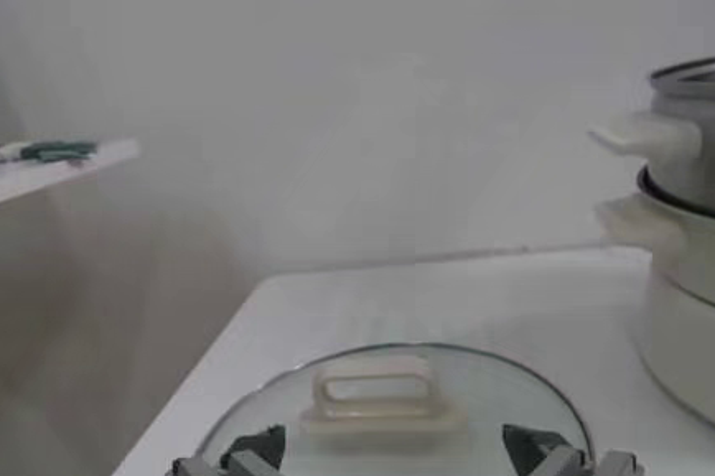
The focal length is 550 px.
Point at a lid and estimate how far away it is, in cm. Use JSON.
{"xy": [392, 410], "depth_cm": 38.1}
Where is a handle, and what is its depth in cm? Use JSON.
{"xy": [649, 135], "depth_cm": 32.0}
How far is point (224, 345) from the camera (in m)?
0.60
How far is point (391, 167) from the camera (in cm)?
69.2
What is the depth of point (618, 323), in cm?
51.1
